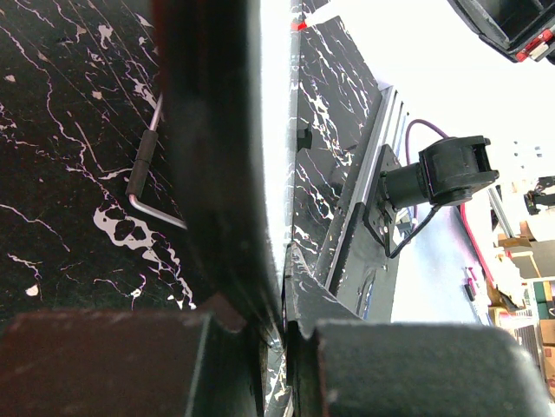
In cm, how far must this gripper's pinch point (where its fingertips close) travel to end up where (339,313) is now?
6.7

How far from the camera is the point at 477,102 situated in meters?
0.711

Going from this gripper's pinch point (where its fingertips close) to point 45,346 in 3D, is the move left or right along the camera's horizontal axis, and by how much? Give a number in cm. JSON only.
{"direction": "left", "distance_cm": 2.1}

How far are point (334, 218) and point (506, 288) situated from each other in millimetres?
2756

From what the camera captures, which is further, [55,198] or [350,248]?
[350,248]

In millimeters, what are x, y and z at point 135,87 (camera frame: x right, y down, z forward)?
(-111, -97, 262)

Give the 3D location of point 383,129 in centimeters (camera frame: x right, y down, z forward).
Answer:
(19.3, -15.0, 61.8)

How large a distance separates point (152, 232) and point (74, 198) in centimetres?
5.4

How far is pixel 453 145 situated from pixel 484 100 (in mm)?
340

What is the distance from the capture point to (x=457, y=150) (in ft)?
1.510

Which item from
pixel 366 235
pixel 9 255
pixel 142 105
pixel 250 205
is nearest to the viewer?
pixel 250 205

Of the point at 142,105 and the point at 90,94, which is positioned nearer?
the point at 90,94

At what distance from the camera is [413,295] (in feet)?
1.778

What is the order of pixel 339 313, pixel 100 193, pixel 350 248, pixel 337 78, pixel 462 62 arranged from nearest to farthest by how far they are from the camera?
pixel 339 313 < pixel 100 193 < pixel 350 248 < pixel 337 78 < pixel 462 62

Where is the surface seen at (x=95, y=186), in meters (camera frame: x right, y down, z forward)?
(-0.121, -0.017, 0.221)

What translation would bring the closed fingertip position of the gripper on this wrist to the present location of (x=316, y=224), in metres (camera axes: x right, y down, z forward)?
(0.045, -0.004, 0.244)

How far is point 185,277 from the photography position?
0.828ft

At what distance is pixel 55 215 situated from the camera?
0.655 ft

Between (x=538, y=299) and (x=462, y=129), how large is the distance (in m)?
3.350

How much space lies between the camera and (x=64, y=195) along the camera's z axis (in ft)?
0.677

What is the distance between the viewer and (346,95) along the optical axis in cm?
54.6

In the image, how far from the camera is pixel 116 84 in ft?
0.822

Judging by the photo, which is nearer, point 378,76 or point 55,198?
point 55,198

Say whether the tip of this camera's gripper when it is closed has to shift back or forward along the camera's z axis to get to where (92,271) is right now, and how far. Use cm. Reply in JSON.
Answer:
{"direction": "forward", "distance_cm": 5.8}

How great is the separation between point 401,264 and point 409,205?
94 mm

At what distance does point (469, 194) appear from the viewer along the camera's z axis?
0.465 metres

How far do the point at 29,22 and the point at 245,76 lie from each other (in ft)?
0.854
